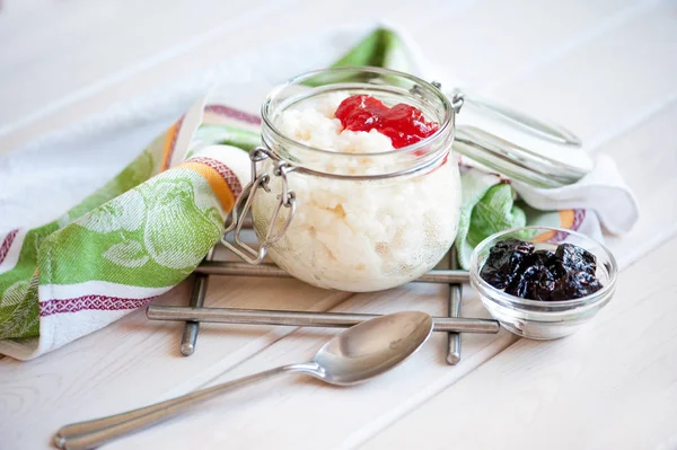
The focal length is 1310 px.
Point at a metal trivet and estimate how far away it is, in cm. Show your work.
Position in the image: (306, 316)
Edges: (150, 306), (495, 323)
Size in pixels = sqrt((495 - 150)**2 + (323 - 306)**2) = 345 px
Physical size ~ 16.4 cm
Distance from the camera = focal length * physical size / size in pixels = 1310 * 16.4 / 345 = 62.3 cm
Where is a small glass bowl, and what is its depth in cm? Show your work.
Position in the image: (537, 309)
Edges: (475, 289), (615, 284)
Size in pixels = sqrt((615 - 475)**2 + (289 - 284)**2) = 140 px
Physical size ~ 6.5 cm
Distance from the camera = focal length * physical size / size in pixels = 1310 * 6.5 / 140 = 60.8 cm
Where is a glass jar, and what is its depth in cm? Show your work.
Position in the image: (353, 190)
Edges: (236, 253), (453, 135)
Size in pixels = sqrt((453 - 236)**2 + (253 - 135)**2) = 247 px
Physical size ~ 11.4 cm
Distance from the camera = focal length * physical size / size in pixels = 1310 * 11.4 / 247 = 60.5 cm
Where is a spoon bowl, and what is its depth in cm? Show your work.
Position in the image: (372, 347)
Edges: (313, 373), (431, 320)
Size in pixels = sqrt((431 - 313)**2 + (373 - 320)**2) = 129 px
Physical size ~ 5.9 cm
Distance from the camera = focal length * physical size / size in pixels = 1310 * 5.9 / 129 = 59.9 cm
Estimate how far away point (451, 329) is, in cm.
61.5
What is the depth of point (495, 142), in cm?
66.6
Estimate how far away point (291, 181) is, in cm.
61.1
